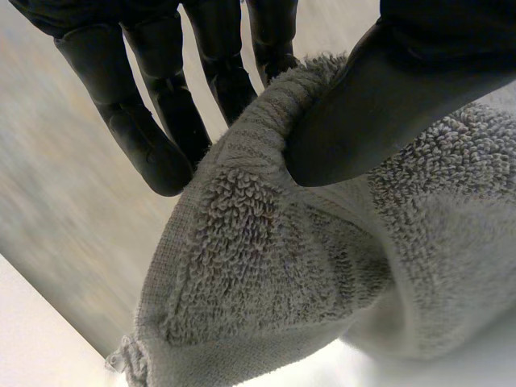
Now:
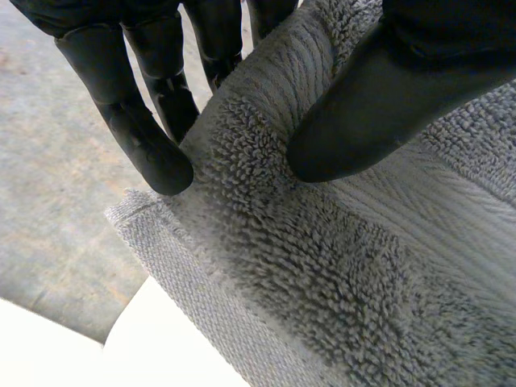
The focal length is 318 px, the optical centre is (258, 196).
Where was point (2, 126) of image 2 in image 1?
[92, 146]
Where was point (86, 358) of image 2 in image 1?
[91, 372]
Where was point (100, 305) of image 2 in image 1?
[115, 322]
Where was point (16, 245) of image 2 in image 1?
[66, 248]
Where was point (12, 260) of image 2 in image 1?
[58, 261]
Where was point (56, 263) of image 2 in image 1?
[92, 273]
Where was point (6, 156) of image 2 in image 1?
[86, 172]
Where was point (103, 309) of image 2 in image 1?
[117, 326]
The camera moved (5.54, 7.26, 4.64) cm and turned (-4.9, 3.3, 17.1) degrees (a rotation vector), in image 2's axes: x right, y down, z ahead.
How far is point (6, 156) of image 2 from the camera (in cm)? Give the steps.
Match in image 1: (86, 172)
Lens distortion: small
Without the rotation = (86, 172) rotated by (4.9, -3.3, -17.1) degrees = (58, 200)
Parallax in x = 58 - 6 = 52 px
Pixels from centre = 58 - 258 = -200 px
Depth = (focal length · move right - pixels from centre · move ahead) / parallax = (318 · 5.54 - (-200) · 4.64) / 52 = (1761.72 - (-928)) / 52 = 2689.72 / 52 = 51.7 cm
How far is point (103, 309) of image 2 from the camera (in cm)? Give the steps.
Match in image 1: (117, 326)
Lens distortion: small
Without the rotation = (117, 326) rotated by (4.9, -3.3, -17.1) degrees = (141, 336)
Parallax in x = 141 - 103 = 38 px
Pixels from centre = 141 - 258 = -117 px
Depth = (focal length · move right - pixels from centre · move ahead) / parallax = (318 · 5.54 - (-117) · 4.64) / 38 = (1761.72 - (-542.88)) / 38 = 2304.6 / 38 = 60.6 cm
